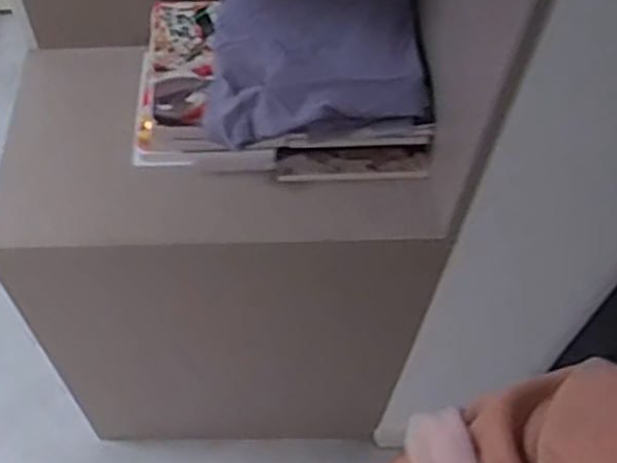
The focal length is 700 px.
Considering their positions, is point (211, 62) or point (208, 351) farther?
point (208, 351)

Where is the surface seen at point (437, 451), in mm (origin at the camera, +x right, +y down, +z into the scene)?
(72, 126, 434)

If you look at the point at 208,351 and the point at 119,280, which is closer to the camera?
the point at 119,280

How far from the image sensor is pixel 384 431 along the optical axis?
1.454m

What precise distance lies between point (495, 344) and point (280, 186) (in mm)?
558

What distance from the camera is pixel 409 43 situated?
86.2 centimetres

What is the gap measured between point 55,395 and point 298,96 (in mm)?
1078

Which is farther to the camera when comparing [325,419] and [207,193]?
[325,419]

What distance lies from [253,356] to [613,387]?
73.0cm

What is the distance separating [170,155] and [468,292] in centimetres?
56.3

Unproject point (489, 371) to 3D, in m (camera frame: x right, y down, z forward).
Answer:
(0.301, 0.236, 1.290)

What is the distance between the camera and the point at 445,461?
0.430 m

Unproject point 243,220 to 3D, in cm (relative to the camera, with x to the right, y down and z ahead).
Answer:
(-8.4, -1.4, 89.0)

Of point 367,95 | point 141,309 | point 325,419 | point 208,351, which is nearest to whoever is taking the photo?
point 367,95

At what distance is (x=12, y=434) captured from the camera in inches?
61.17

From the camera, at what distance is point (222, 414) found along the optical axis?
1.247 metres

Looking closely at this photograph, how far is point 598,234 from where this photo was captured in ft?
3.429

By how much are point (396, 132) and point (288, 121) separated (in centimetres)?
13.2

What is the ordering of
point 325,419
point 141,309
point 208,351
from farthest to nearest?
point 325,419, point 208,351, point 141,309

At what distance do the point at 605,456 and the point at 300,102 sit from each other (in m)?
0.543

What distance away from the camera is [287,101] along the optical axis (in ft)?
2.695

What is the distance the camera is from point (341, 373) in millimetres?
1136

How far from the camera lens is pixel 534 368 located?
4.148 feet
